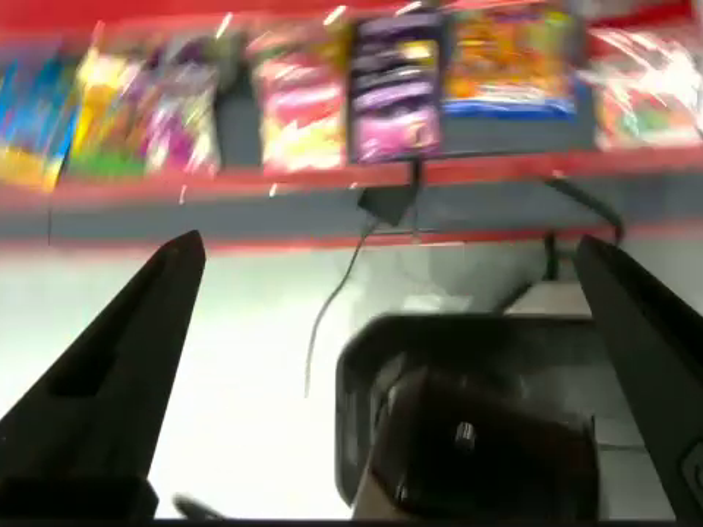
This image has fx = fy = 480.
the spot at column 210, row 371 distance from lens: 120 centimetres.
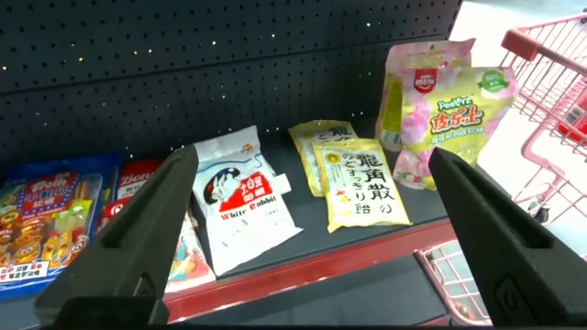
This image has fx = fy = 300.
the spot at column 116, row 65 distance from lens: 47 centimetres.
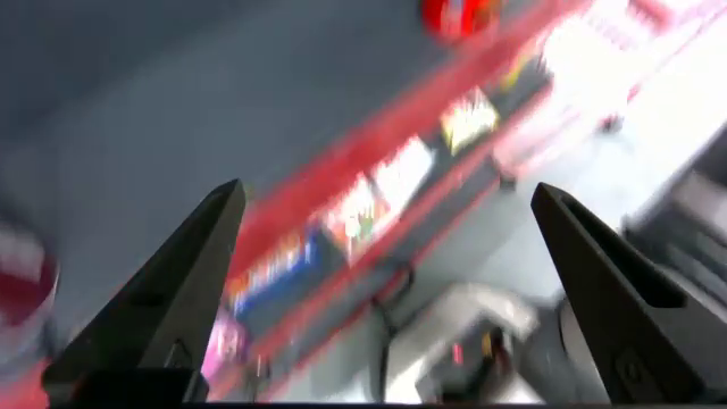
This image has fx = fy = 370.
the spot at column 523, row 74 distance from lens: 86 centimetres.
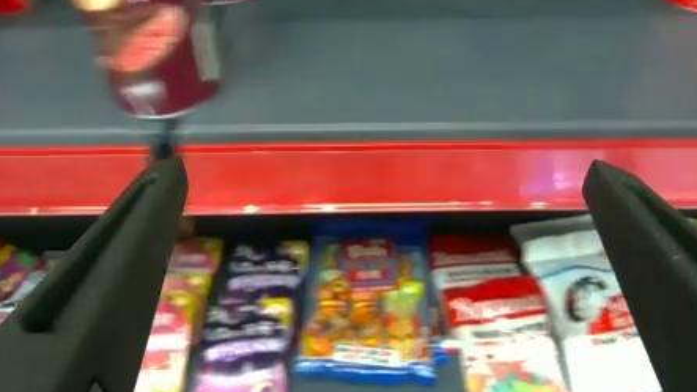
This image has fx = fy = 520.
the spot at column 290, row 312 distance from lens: 67 centimetres.
